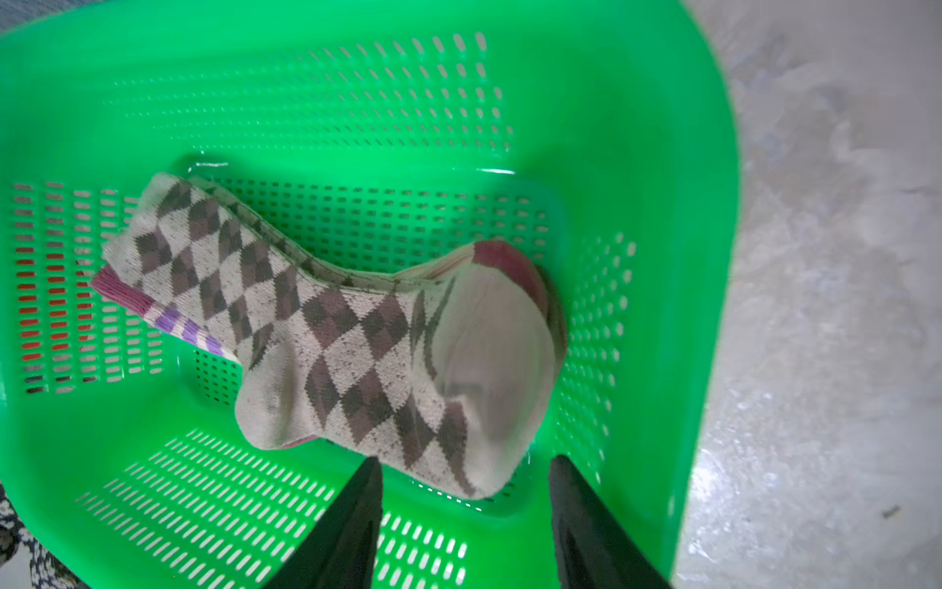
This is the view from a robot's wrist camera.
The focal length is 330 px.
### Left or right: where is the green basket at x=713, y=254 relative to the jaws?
right

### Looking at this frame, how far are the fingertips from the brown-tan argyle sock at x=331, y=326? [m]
0.109m

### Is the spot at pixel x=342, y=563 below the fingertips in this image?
yes

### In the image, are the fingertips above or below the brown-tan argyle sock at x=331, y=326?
below

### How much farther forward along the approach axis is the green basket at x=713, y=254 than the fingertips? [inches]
0.3in

